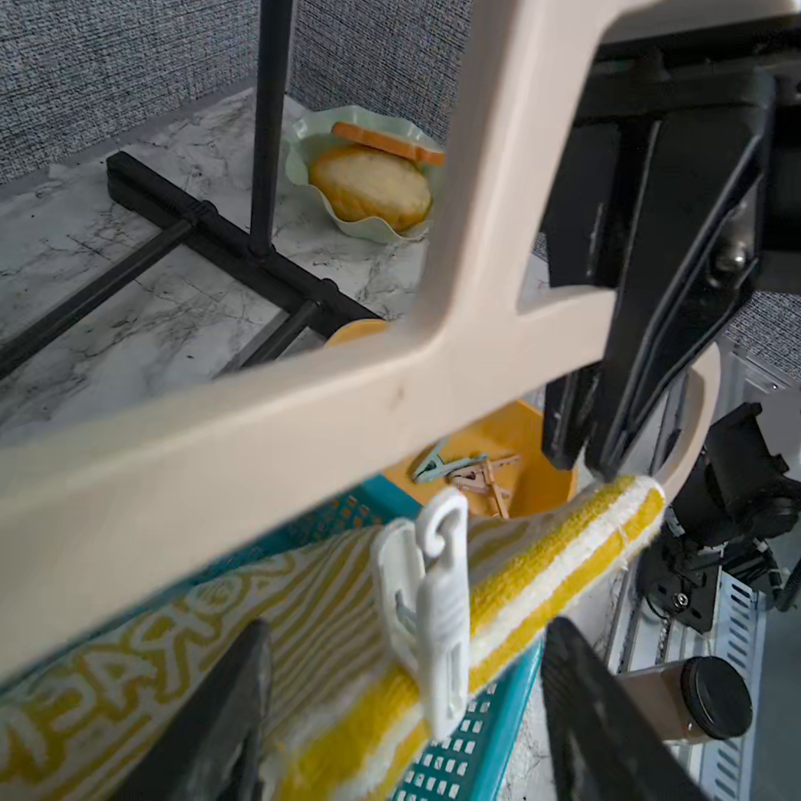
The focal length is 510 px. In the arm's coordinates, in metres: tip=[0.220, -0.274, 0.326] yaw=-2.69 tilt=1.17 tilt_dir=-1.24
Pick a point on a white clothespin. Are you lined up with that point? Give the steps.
White clothespin: pixel (433, 665)
Where the gripper would land if it went straight down: (402, 640)
Error right in the image ≈ 0.004 m
Error up in the image ≈ -0.004 m
Image right, in the arm's axes = (cos(yaw), sin(yaw)) = (cos(-2.69), sin(-2.69)) = (-0.900, -0.436)
Image up, in the arm's axes = (-sin(yaw), cos(yaw)) = (0.436, -0.900)
Move = error right × image right + error up × image up = 0.004 × (-0.900, -0.436) + (-0.004) × (0.436, -0.900) = (-0.005, 0.002) m
Target = tip + move = (0.220, -0.274) + (-0.005, 0.002) = (0.215, -0.272) m
Distance to move = √((-0.005)² + 0.002²) = 0.005 m
Lined up (within 0.02 m)? 0.005 < 0.02, so yes
